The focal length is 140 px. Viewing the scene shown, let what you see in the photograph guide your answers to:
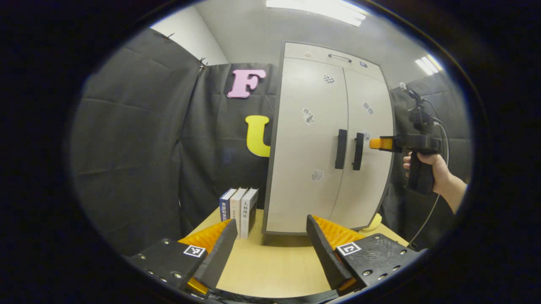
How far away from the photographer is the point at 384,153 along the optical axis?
401 millimetres

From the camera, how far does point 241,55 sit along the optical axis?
1.60 metres

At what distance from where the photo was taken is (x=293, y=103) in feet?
1.36

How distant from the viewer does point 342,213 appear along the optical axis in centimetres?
43.4

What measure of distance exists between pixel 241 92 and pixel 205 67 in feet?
1.70

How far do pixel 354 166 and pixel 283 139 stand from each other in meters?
0.26

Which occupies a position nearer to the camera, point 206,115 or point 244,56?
point 206,115

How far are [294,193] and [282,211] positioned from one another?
3.59 inches

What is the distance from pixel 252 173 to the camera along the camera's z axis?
0.86 meters

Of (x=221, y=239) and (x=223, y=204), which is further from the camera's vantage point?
(x=223, y=204)

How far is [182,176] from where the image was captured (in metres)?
0.84

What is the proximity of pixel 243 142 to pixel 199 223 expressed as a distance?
0.83 meters

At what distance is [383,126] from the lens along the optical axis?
0.39 meters

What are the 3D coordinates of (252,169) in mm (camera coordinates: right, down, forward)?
(-110, 109, 859)

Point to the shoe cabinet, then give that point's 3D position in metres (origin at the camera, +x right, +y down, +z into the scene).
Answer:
[329, 139], at (0.200, -0.055, 0.415)

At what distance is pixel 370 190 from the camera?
0.42m

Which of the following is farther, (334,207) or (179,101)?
(179,101)

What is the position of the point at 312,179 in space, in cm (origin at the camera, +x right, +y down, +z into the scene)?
(14.1, 9.6, 42.8)

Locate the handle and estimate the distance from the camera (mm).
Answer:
[358, 151], 377 mm

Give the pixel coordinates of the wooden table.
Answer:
[271,270]
